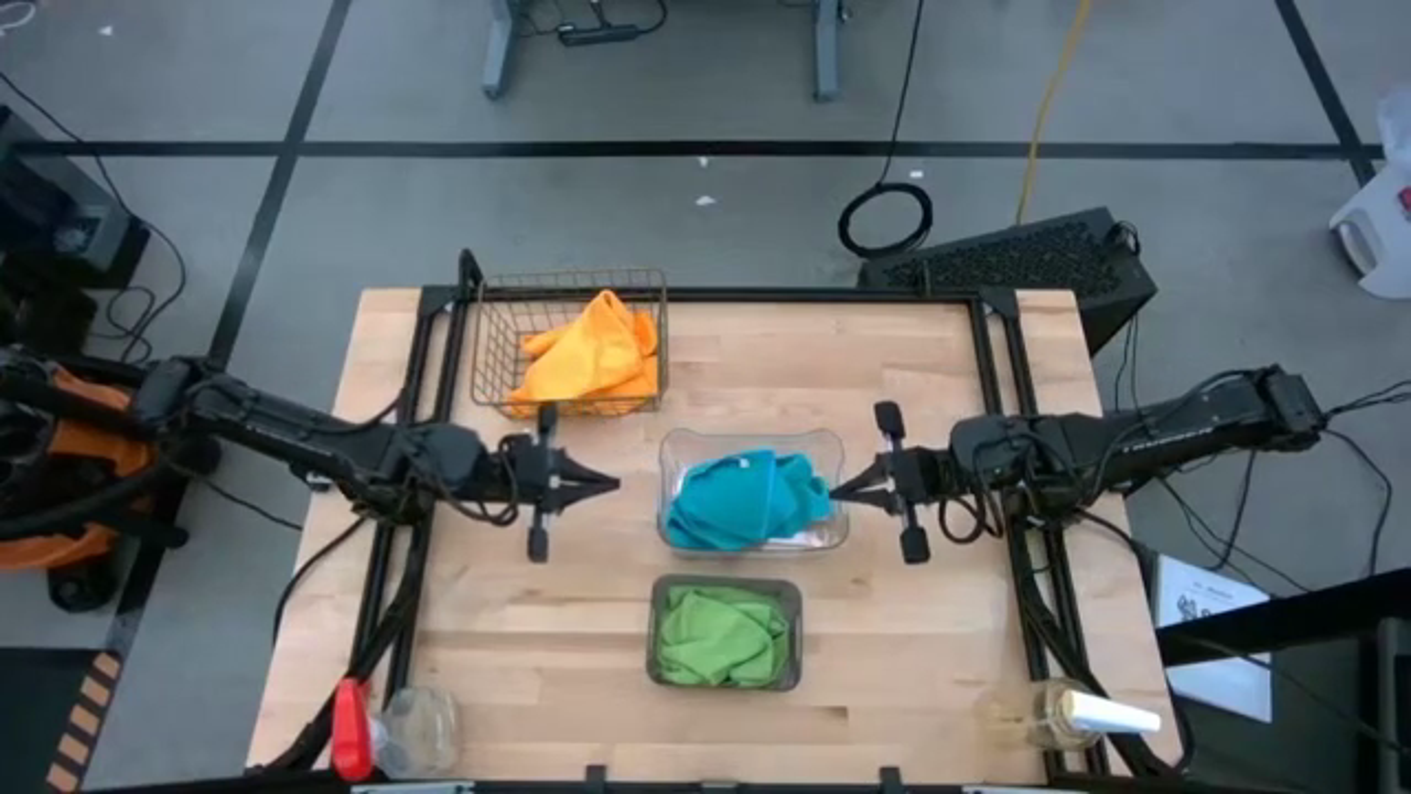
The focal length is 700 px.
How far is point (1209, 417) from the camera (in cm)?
71.5
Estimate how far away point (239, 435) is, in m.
0.80
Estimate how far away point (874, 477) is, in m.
0.81
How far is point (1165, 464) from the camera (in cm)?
82.2
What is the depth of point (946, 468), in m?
0.78
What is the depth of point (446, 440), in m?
0.71
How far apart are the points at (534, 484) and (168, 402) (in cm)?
40.0
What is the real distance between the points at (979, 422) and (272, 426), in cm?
73.1
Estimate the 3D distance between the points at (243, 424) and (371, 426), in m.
0.12
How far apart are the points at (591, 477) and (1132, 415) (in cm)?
59.2
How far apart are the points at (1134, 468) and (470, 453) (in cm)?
76.6
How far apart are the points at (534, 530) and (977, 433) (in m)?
0.48
